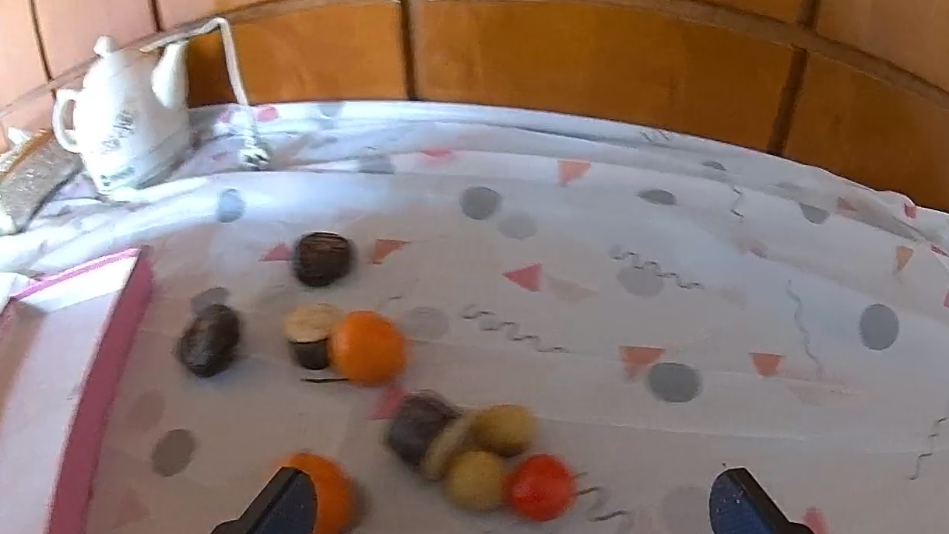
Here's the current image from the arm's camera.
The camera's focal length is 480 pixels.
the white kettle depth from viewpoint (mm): 359
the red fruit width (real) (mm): 29
